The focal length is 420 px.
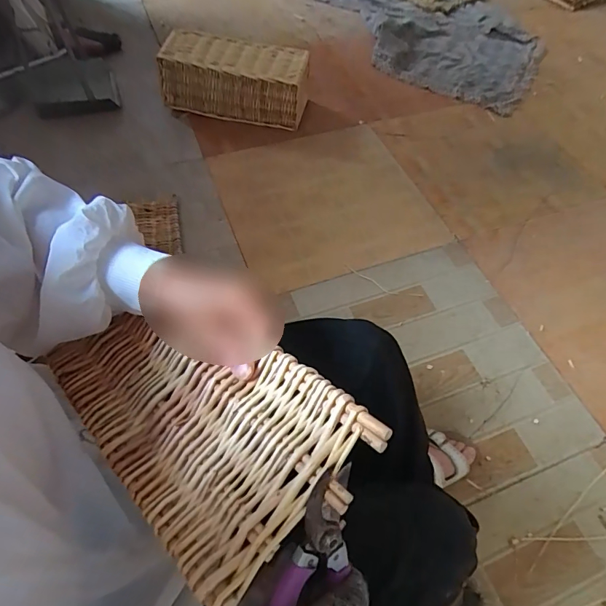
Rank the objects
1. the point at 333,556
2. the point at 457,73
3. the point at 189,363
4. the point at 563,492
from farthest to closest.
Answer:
the point at 457,73 → the point at 563,492 → the point at 189,363 → the point at 333,556

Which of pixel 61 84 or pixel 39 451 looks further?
pixel 61 84

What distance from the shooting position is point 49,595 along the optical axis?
0.256 meters

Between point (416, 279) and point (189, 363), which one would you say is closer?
point (189, 363)

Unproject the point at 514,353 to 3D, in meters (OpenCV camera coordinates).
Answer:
(0.527, 0.126, 1.036)

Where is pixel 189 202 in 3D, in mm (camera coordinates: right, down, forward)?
(-365, -323, 1332)

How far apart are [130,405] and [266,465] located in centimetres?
15.1

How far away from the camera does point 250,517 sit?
0.266m

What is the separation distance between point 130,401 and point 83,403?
5.1cm

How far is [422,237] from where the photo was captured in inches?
49.23

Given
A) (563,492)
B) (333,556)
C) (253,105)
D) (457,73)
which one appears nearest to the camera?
(333,556)

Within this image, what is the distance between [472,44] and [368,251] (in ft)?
5.123

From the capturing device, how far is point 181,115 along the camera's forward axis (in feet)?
5.084

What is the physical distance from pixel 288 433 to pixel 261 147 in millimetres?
1424

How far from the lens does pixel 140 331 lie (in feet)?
1.378

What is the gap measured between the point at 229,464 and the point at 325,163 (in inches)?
53.15

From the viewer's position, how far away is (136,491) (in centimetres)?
30.8

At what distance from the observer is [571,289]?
1203mm

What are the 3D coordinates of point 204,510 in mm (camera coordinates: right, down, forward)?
(-67, 142, 284)

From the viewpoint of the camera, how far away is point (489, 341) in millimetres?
1055

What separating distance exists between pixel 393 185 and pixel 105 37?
4.864 ft

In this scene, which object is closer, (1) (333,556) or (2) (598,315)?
(1) (333,556)

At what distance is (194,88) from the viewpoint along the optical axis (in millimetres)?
1464
